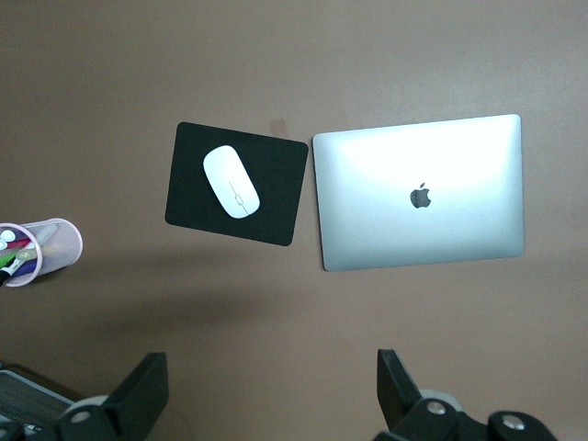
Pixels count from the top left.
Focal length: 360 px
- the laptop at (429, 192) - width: 20.8 cm
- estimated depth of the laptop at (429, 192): 53.1 cm
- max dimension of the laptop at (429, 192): 30.1 cm
